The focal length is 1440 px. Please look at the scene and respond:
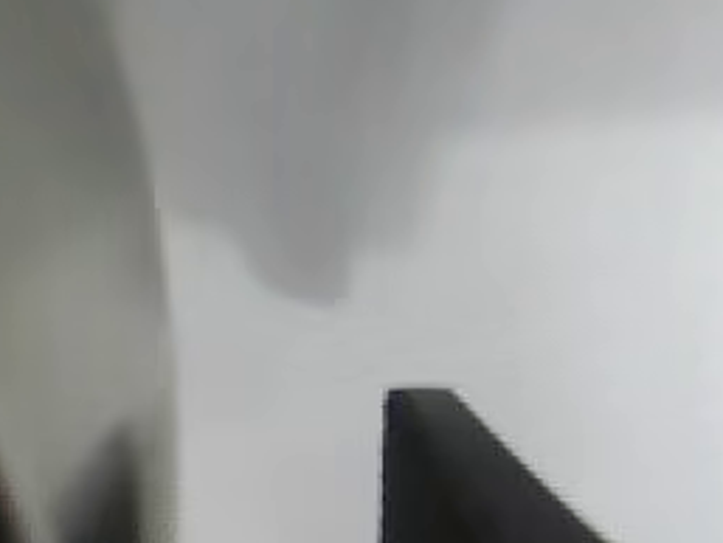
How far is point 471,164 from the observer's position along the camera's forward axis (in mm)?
153

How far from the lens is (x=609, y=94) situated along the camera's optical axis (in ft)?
0.487

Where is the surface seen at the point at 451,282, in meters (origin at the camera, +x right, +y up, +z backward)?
(0.010, -0.001, -0.160)

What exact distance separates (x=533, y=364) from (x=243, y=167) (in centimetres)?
3.8

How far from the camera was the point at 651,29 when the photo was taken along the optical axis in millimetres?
145

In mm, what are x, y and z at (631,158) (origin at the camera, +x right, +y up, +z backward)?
(27, 12, -151)

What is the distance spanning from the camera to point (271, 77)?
5.91 inches

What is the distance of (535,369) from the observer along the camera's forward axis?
163 mm

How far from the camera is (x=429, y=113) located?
151mm

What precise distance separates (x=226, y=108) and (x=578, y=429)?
2.07 inches

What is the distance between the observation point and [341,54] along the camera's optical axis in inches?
5.85

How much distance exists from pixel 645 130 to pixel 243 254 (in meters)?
0.044

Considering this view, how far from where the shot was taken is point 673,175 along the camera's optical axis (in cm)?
15.2

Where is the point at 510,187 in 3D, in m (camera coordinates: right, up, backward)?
(0.015, 0.009, -0.154)

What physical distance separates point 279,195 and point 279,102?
1.1cm

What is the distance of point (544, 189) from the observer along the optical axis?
154 mm

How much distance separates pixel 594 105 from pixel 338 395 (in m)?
0.044
